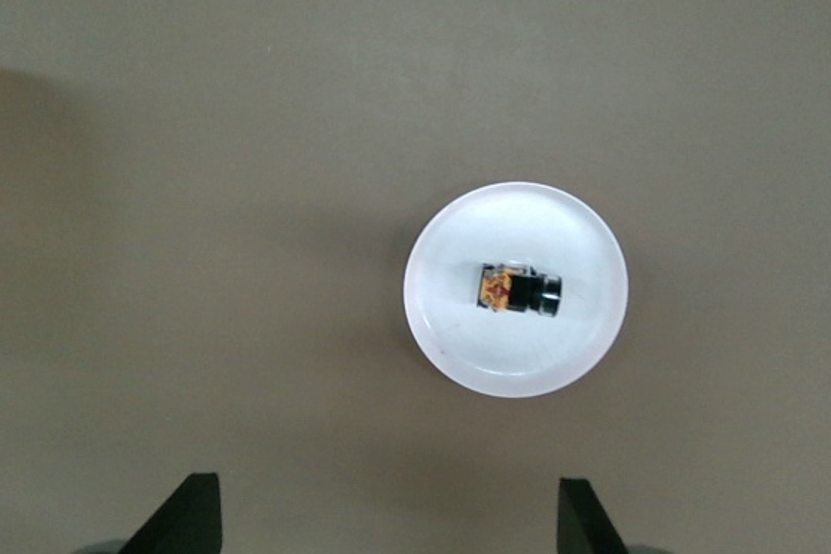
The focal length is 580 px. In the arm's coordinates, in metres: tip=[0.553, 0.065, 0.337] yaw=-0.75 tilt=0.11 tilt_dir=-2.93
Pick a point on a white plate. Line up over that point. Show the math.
White plate: pixel (529, 224)
Where the gripper would land: (440, 272)
Offset right in the image ≈ 0.073 m
Offset up in the image ≈ 0.041 m
Image right, in the arm's axes = (cos(yaw), sin(yaw)) = (cos(-0.75), sin(-0.75)) = (0.732, -0.682)
Image up, in the arm's axes = (-sin(yaw), cos(yaw)) = (0.682, 0.732)
Move = offset right × image right + offset up × image up = 0.073 × (0.732, -0.682) + 0.041 × (0.682, 0.732) = (0.081, -0.020) m
Goal = tip + move = (0.553, 0.065) + (0.081, -0.020) = (0.634, 0.045) m
Distance to move = √(0.081² + (-0.020)²) = 0.083 m
Lined up before moving (within 0.02 m)? 0.083 ≥ 0.02, so no
